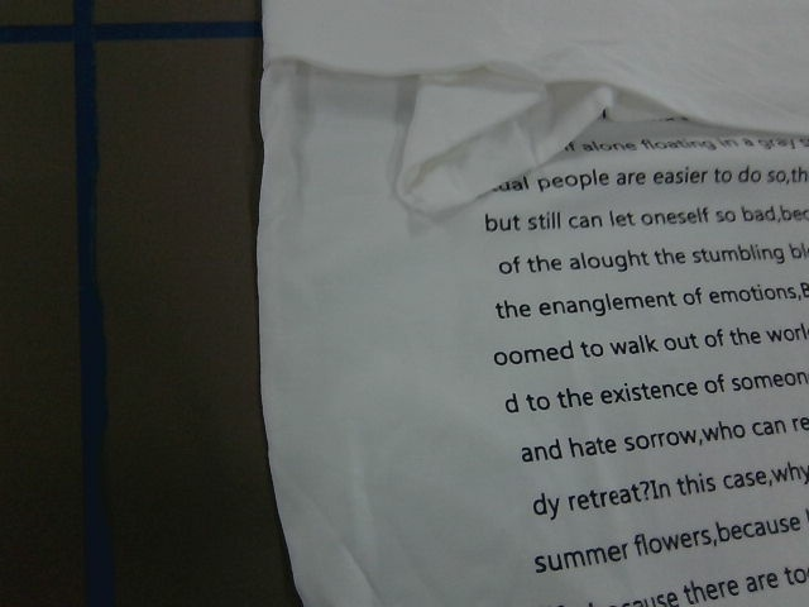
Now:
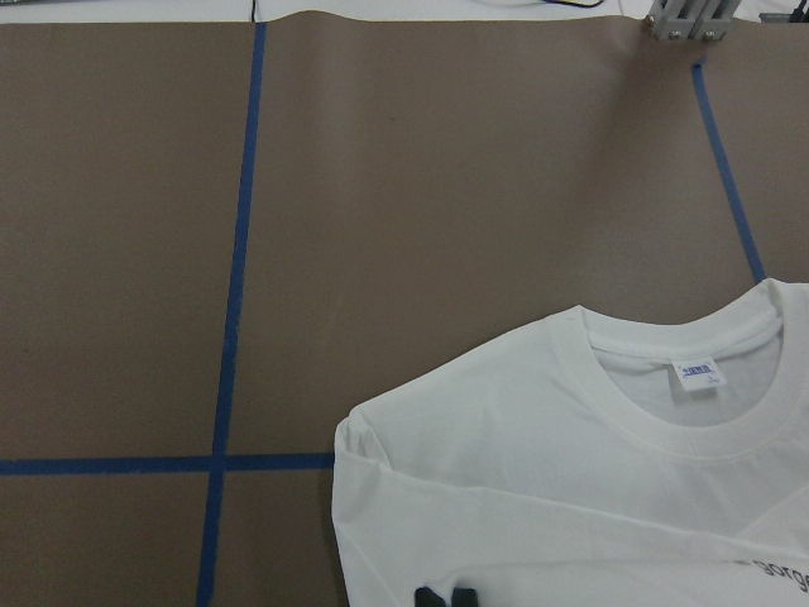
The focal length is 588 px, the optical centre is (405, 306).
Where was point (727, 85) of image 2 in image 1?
out of view
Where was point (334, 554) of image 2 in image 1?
[255, 118]
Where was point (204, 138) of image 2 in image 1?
out of view
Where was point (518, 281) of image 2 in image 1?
out of view
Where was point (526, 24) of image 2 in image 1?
out of view
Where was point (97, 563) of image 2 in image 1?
out of view
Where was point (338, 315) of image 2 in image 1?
out of view
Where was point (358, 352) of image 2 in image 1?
out of view
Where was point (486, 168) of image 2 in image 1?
out of view
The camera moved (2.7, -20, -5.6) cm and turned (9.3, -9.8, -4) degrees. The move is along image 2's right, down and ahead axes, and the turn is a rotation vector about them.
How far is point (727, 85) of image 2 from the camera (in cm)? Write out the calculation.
In image 1: out of view, so can't triangulate
Depth by eye ≈ 53.1 cm
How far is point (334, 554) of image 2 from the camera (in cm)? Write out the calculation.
In image 1: (255, 118)
Lens distortion: small
Without the rotation = (255, 118) rotated by (-9.3, 9.8, 4) degrees = (372, 217)
Parallax in y = 217 − 554 = -337 px
Pixels from centre = 217 − 306 = -89 px
Depth = (focal length × move down − pixels from centre × move ahead) / parallax = (588 × (-20) − (-89) × (-5.6)) / (-337) = (-11760 − 498.4) / (-337) = -12258.4 / (-337) = 36.4 cm
